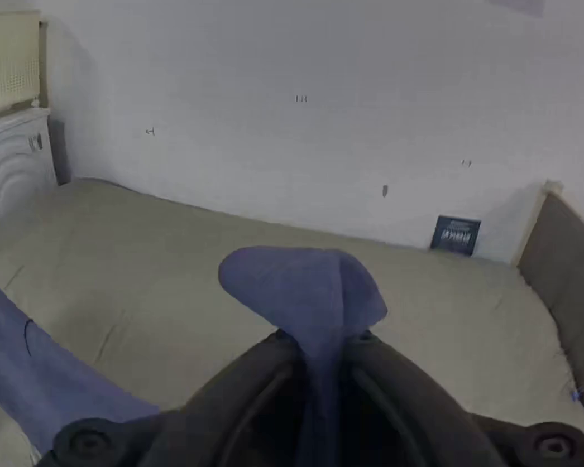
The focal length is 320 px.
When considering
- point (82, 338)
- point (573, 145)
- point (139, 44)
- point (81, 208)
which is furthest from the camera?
point (81, 208)

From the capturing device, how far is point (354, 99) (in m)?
0.965

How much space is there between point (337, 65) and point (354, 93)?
0.111 metres

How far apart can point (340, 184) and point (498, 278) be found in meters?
0.661

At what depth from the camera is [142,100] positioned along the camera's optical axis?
1.149m

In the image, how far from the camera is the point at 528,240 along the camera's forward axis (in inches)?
37.48

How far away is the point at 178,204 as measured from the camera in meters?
1.273

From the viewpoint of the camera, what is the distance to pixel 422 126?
37.49 inches

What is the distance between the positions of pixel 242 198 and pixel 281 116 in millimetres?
373

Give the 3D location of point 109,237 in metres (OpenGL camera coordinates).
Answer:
(-0.636, -0.035, -1.003)

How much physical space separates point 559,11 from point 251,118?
118.4cm

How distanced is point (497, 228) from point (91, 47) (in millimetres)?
1896

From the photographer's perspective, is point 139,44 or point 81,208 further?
point 81,208

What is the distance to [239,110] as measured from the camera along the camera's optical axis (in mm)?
1077

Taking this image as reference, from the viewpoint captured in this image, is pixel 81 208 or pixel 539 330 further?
pixel 81 208

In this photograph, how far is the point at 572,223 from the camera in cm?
70.2

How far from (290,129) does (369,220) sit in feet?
1.477

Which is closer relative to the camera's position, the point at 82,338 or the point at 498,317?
the point at 82,338

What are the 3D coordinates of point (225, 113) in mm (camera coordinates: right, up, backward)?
(-251, 432, -1095)

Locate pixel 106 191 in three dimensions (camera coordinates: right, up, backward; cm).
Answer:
(-84.8, 16.1, -129.1)

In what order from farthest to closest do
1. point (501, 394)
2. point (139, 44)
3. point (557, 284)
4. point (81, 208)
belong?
point (81, 208) > point (139, 44) > point (557, 284) > point (501, 394)

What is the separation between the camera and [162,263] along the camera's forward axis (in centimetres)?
93.1

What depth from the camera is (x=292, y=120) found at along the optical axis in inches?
41.37
